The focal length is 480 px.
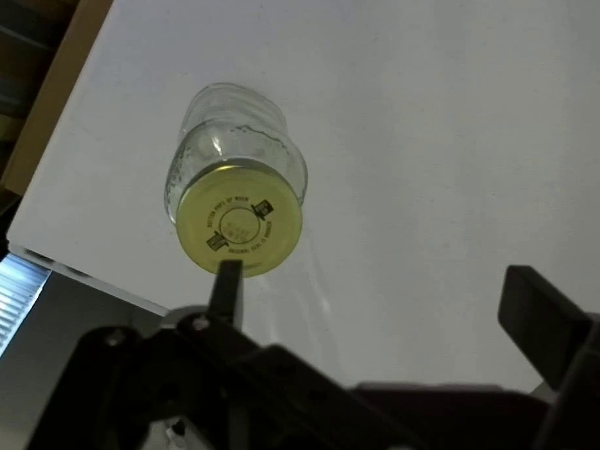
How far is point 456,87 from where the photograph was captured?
41.4cm

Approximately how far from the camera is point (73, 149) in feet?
1.280

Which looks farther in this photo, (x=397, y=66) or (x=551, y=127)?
(x=551, y=127)

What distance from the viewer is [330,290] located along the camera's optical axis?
490 millimetres

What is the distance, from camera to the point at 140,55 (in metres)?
0.367

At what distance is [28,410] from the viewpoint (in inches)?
28.56

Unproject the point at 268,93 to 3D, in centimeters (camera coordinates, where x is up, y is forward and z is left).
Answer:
(10.9, 39.4, 2.6)

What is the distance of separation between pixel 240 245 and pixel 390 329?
0.323 m

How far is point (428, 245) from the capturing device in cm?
48.1

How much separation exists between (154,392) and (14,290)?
101.3 centimetres

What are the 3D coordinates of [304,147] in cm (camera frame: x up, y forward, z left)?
(6.7, 41.9, -0.4)

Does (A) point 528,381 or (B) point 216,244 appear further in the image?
(A) point 528,381

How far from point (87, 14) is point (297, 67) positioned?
169mm

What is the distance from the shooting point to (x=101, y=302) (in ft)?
3.276

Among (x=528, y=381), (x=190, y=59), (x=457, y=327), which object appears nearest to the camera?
(x=190, y=59)

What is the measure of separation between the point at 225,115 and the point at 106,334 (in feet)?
0.658

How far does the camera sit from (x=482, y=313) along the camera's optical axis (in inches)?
20.89

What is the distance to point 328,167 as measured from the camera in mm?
430

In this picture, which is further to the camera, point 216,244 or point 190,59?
point 190,59

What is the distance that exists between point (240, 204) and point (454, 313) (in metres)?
0.365

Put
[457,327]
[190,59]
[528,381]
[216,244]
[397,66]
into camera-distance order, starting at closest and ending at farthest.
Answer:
[216,244]
[190,59]
[397,66]
[457,327]
[528,381]

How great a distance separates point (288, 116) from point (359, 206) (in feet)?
0.358

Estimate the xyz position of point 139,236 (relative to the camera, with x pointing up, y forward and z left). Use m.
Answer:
(-0.010, 0.433, 0.146)
